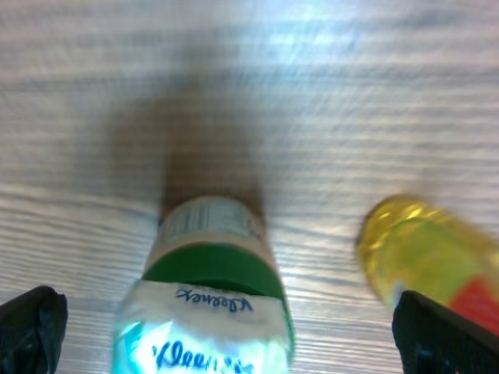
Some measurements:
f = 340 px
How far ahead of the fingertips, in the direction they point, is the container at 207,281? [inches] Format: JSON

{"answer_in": 0.8}

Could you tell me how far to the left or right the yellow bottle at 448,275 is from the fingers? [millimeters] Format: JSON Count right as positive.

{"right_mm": 94}

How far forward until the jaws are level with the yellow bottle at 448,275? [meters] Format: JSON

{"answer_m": 0.039}

